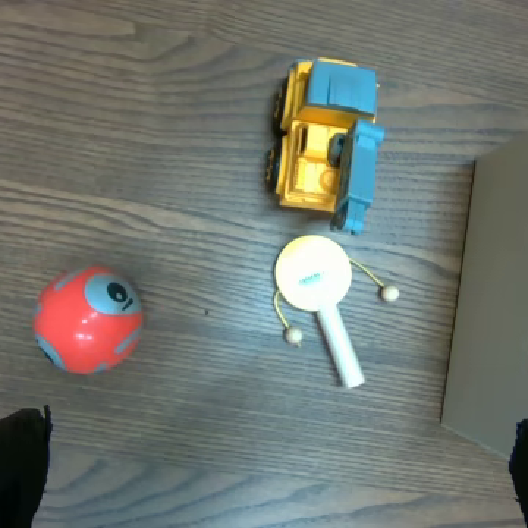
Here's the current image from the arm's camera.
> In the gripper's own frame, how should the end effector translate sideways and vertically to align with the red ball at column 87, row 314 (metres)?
0.102 metres to the left and 0.059 metres down
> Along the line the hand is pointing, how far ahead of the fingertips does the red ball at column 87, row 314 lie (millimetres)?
approximately 138 millimetres
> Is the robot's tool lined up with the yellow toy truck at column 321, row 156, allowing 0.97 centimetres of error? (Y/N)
N
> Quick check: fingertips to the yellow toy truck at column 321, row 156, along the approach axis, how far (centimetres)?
approximately 20.0 centimetres
